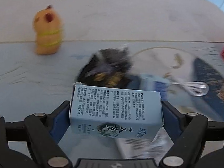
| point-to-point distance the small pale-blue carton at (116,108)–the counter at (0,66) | 23.0 centimetres |
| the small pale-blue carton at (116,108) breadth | 3.6 centimetres |
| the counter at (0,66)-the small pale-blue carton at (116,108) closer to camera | The small pale-blue carton |
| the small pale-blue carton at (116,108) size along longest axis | 6.3 centimetres |
